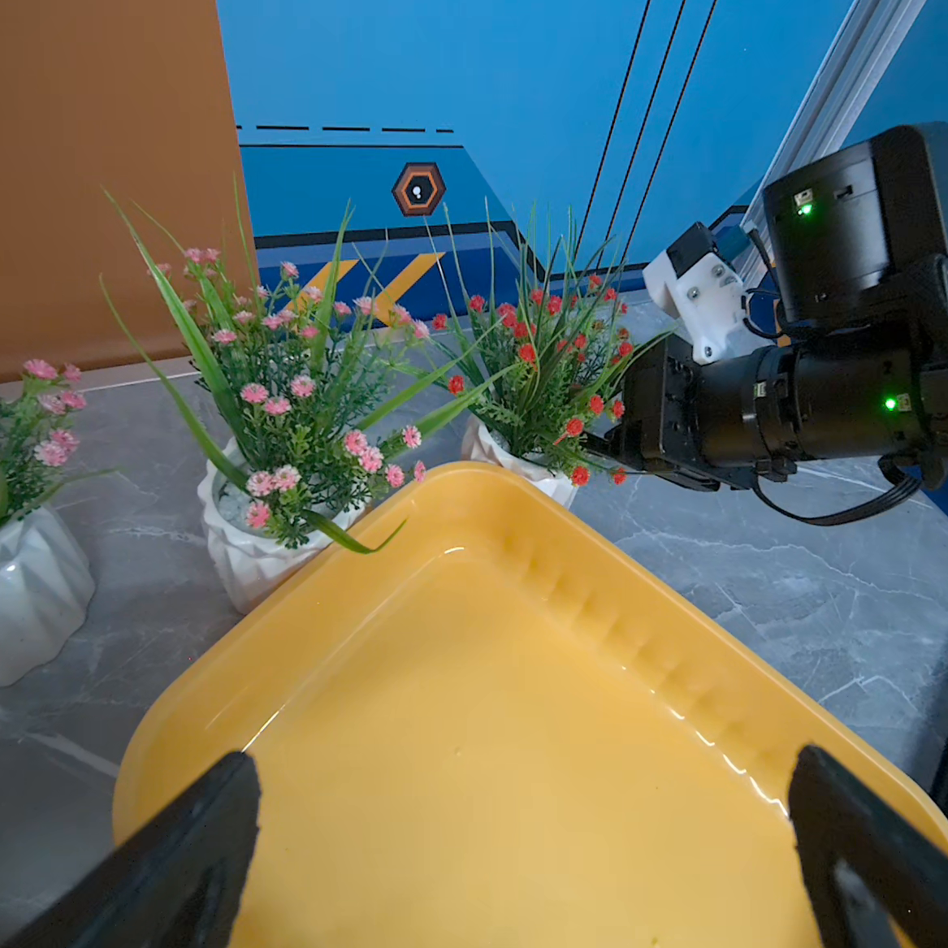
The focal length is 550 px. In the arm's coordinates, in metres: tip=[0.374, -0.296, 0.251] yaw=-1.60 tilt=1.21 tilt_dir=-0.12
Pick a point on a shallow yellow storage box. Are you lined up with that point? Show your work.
Shallow yellow storage box: pixel (525, 746)
Going straight down, the gripper lands at: (412, 914)
Error right in the picture ≈ 0.055 m
Error up in the picture ≈ 0.075 m
Picture right, in the arm's axes = (cos(yaw), sin(yaw)) = (cos(-1.60), sin(-1.60)) = (-0.029, -1.000)
Picture up, in the arm's axes = (-sin(yaw), cos(yaw)) = (1.000, -0.029)
Move = error right × picture right + error up × picture up = 0.055 × (-0.029, -1.000) + 0.075 × (1.000, -0.029) = (0.073, -0.057) m
New position = tip + move = (0.374, -0.296) + (0.073, -0.057) = (0.447, -0.353) m
Length of the move = √(0.073² + (-0.057)²) = 0.093 m
Lined up (within 0.02 m)? 0.093 ≥ 0.02, so no
